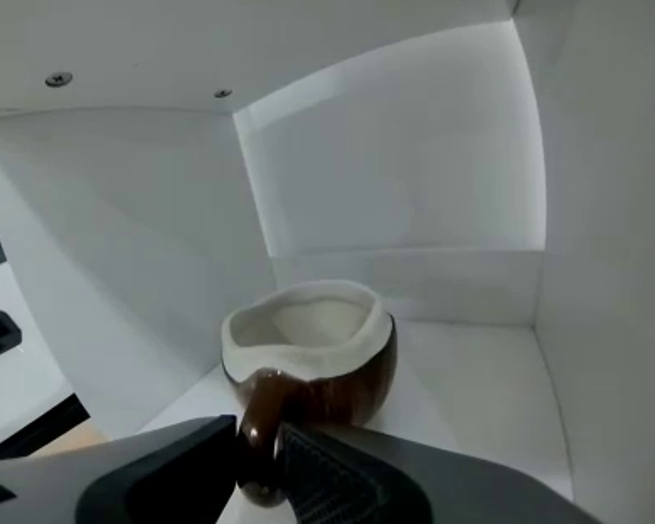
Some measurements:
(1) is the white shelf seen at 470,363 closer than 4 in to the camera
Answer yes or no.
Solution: No
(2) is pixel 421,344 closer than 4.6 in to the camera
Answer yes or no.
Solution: No
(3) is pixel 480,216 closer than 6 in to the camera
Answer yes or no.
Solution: No
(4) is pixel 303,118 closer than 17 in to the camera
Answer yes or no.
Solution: Yes
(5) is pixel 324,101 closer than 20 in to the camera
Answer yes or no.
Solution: Yes
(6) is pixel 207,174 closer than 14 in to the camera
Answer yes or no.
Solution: Yes
